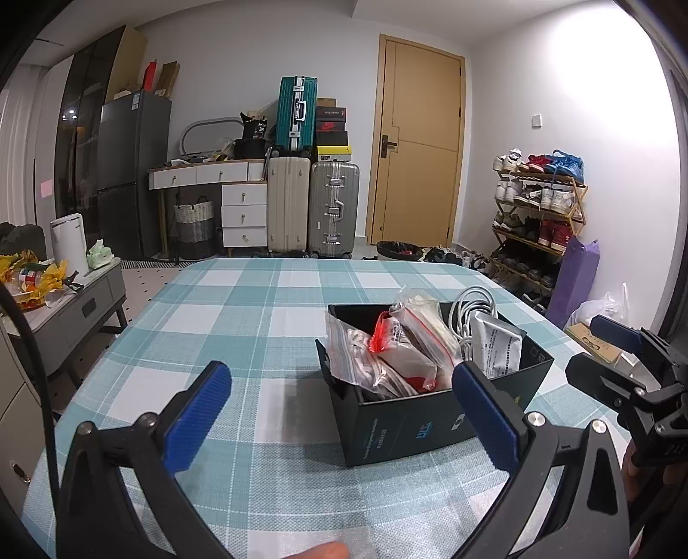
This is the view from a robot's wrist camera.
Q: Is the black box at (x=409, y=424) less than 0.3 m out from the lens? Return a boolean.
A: True
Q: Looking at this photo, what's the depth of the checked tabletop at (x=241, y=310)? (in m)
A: It's roughly 0.359 m from the lens.
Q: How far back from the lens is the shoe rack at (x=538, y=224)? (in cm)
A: 132.1 cm.
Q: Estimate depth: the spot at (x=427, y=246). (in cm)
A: Maybe 263.7 cm.
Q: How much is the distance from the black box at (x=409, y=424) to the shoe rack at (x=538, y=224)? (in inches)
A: Roughly 69.1 in in a straight line.
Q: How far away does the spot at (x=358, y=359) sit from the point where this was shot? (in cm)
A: 17.0 cm from the camera.
